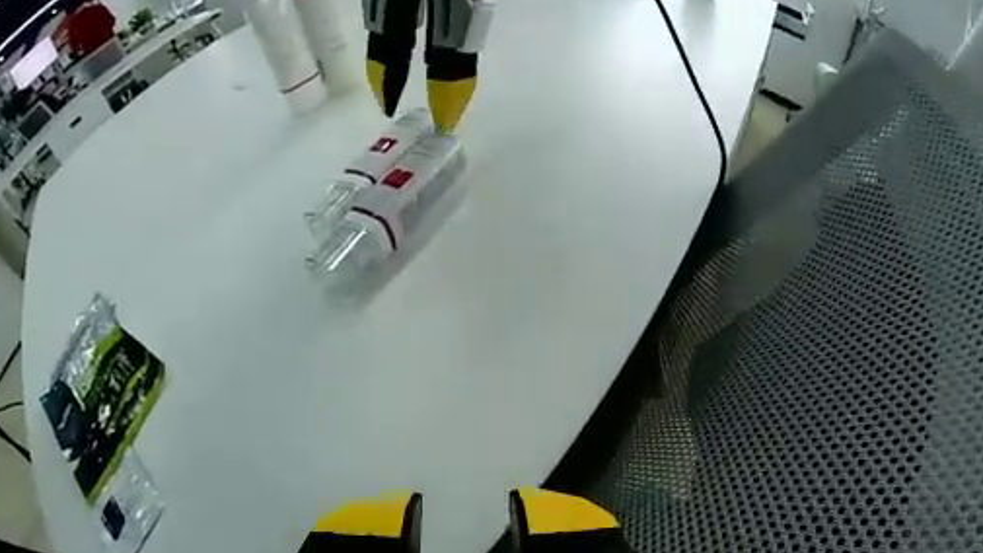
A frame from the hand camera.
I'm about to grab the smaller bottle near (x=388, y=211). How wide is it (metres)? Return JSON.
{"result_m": 0.038}

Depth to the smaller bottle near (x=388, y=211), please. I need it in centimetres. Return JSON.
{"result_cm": 21.8}

